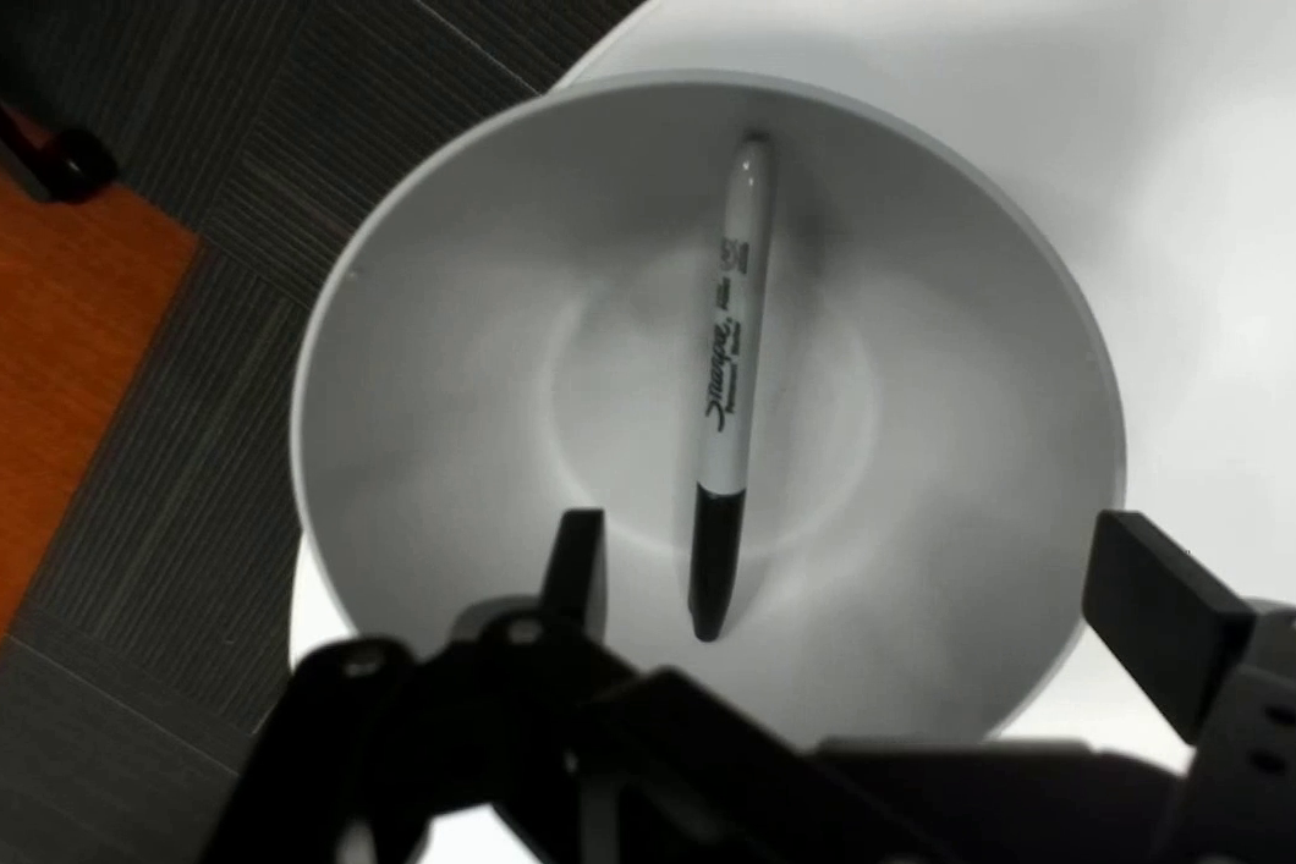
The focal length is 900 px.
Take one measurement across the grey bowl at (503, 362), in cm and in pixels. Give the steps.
True size ≈ 16.1 cm
Edges: (320, 302), (1121, 489)
Size in pixels = √((1121 − 320)² + (489 − 302)²) = 823 px
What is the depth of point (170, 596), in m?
1.205
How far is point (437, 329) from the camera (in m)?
0.210
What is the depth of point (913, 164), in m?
0.162
